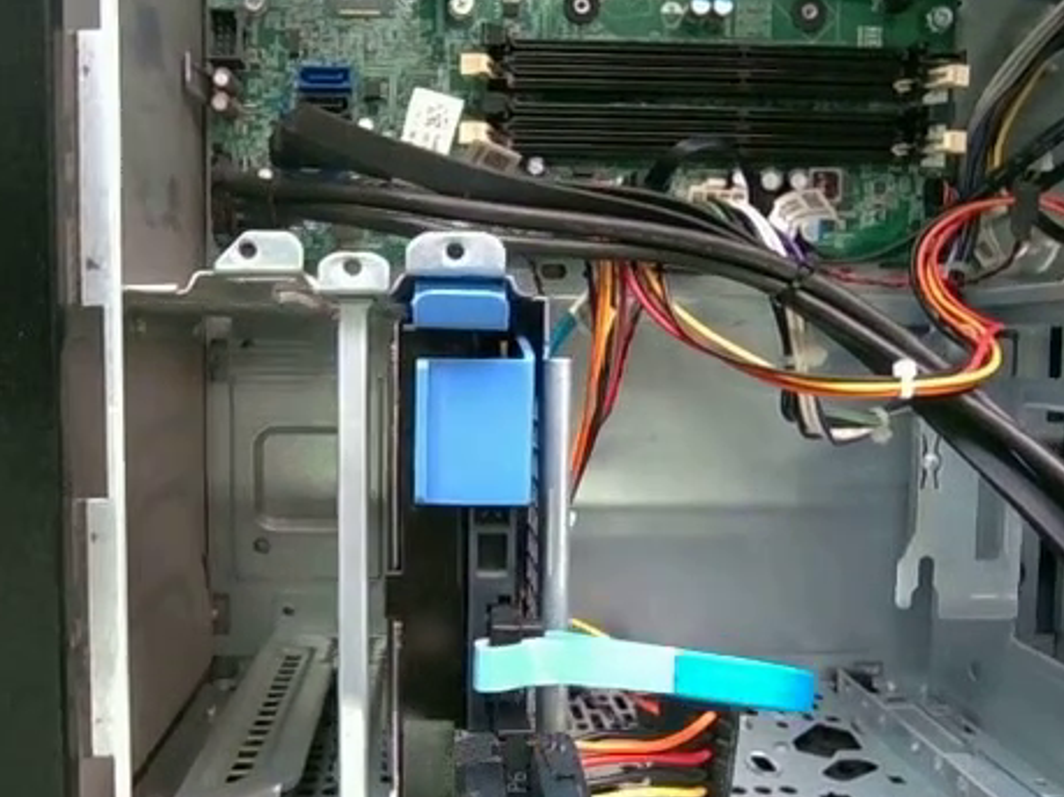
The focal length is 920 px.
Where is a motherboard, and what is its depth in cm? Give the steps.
Pixel: (550, 8)
Opposite edges: (207, 47), (956, 47)
Apparent size = 956 − 207 = 749 px
Actual size ≈ 24.3 cm
Distance from the camera = focal length × actual size / apparent size = 920 × 24.3 / 749 = 29.8 cm
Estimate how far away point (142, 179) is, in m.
0.239
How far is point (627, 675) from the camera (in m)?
0.160
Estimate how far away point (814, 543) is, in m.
0.329
